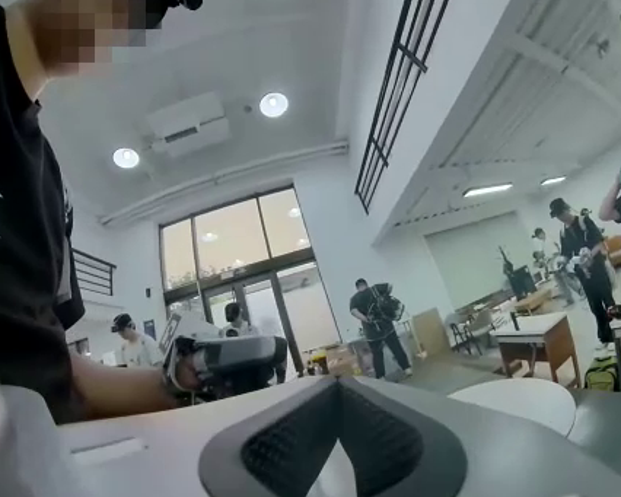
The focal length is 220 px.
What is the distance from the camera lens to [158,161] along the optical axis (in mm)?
4499

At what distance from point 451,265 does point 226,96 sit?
5914 mm

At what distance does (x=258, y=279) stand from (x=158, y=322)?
2.414 metres

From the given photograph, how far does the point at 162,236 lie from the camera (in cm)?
514.8

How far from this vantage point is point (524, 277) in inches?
140.93

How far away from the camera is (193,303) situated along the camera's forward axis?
4518mm

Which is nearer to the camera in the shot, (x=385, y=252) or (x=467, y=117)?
(x=467, y=117)

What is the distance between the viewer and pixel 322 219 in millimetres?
4760

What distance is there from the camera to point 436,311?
152.29 inches

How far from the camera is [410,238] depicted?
4466mm

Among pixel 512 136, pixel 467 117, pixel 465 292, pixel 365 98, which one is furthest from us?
pixel 465 292

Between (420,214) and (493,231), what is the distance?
218.4 centimetres

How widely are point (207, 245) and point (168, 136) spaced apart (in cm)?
246.5

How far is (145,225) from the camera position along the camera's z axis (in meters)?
4.909

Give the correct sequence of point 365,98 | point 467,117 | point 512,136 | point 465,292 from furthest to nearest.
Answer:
1. point 465,292
2. point 365,98
3. point 512,136
4. point 467,117

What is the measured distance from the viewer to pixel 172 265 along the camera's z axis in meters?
4.884

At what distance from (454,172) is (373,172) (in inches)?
55.07

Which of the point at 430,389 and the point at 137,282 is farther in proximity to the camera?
the point at 137,282

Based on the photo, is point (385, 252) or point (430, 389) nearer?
point (430, 389)

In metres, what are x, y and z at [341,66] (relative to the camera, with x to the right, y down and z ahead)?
(0.446, -3.124, 3.202)

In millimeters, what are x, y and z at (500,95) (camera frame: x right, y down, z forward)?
(1900, -1661, 1567)

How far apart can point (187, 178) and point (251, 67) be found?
2764mm

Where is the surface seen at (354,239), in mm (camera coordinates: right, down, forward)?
(921, -188, 4541)
